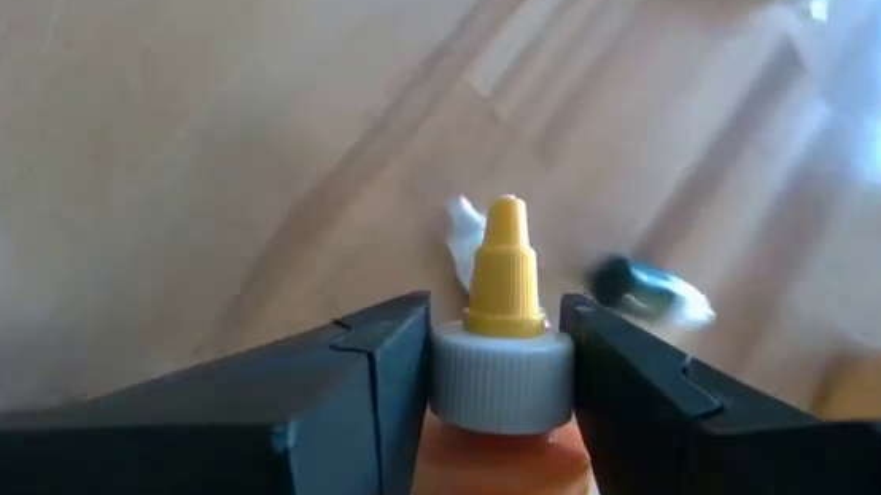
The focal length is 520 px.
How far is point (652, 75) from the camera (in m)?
0.177
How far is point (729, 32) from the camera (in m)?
0.190
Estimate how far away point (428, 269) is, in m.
0.152
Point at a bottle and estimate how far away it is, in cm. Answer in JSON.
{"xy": [501, 462], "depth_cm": 9.3}
